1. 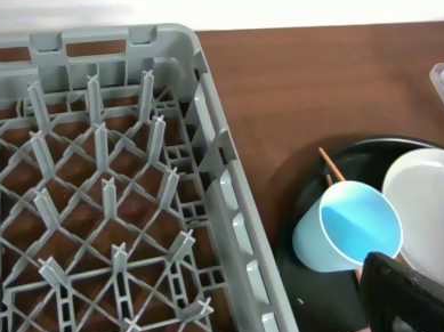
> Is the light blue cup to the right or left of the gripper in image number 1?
Right.
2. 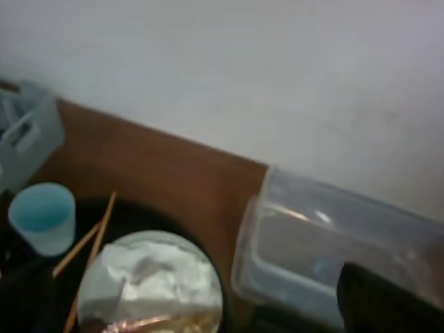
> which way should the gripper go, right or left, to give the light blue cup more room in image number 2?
Right.
